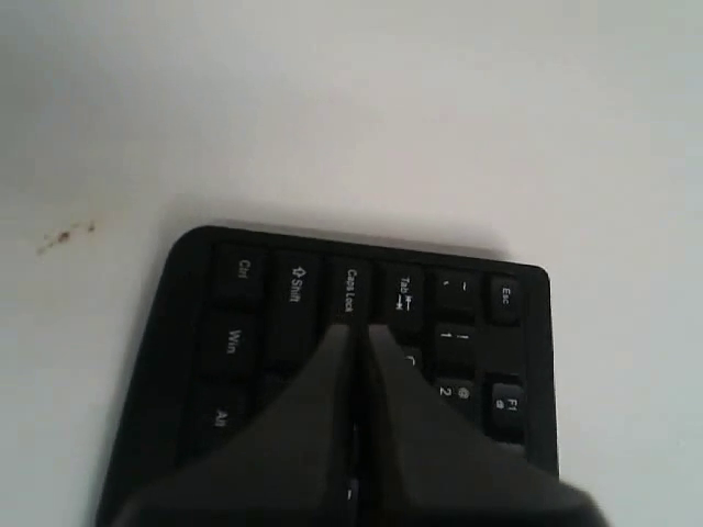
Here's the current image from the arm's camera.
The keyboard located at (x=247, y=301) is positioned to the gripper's left.
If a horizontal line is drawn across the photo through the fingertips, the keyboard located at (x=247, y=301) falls above it.
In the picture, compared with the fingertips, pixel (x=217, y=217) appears higher.
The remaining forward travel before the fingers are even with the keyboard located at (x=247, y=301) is 0.065 metres.
